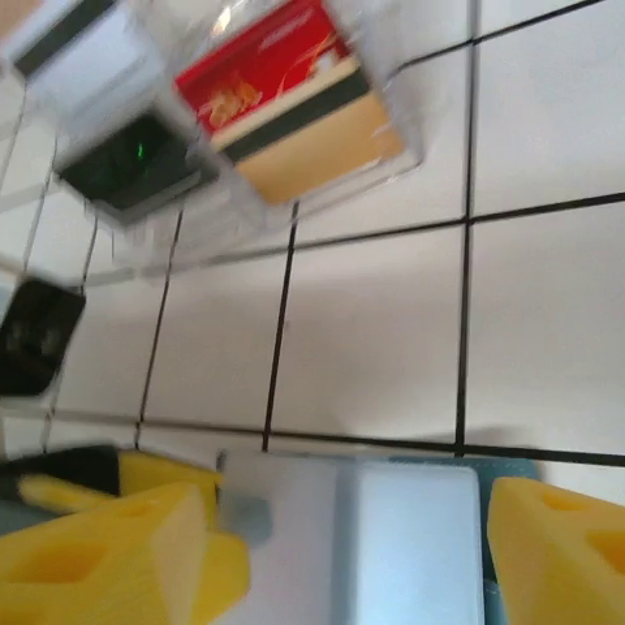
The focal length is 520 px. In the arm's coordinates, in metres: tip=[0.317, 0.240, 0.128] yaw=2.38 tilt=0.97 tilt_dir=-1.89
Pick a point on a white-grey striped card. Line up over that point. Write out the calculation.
White-grey striped card: at (76, 46)
Spot straight below the gripper: (519, 512)
Gap right in the picture ≈ -0.170 m
Gap up in the picture ≈ 0.235 m
Picture right, in the arm's axes = (cos(yaw), sin(yaw)) = (cos(2.38), sin(2.38)) = (-0.724, 0.690)
Picture up, in the arm's axes = (-sin(yaw), cos(yaw)) = (-0.690, -0.724)
Move = gap right × picture right + gap up × picture up = -0.170 × (-0.724, 0.690) + 0.235 × (-0.690, -0.724) = (-0.039, -0.287) m
New position = tip + move = (0.317, 0.240) + (-0.039, -0.287) = (0.278, -0.047) m
Distance to move = √((-0.039)² + (-0.287)²) = 0.290 m
Lined up before moving (within 0.02 m)? 0.290 ≥ 0.02, so no
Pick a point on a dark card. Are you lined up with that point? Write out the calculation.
Dark card: at (128, 163)
Spot straight below the gripper: (519, 512)
Gap right in the picture ≈ -0.168 m
Gap up in the picture ≈ 0.183 m
Picture right, in the arm's axes = (cos(yaw), sin(yaw)) = (cos(2.38), sin(2.38)) = (-0.724, 0.690)
Picture up, in the arm's axes = (-sin(yaw), cos(yaw)) = (-0.690, -0.724)
Move = gap right × picture right + gap up × picture up = -0.168 × (-0.724, 0.690) + 0.183 × (-0.690, -0.724) = (-0.005, -0.248) m
New position = tip + move = (0.317, 0.240) + (-0.005, -0.248) = (0.312, -0.008) m
Distance to move = √((-0.005)² + (-0.248)²) = 0.248 m
Lined up (within 0.02 m)? 0.248 ≥ 0.02, so no
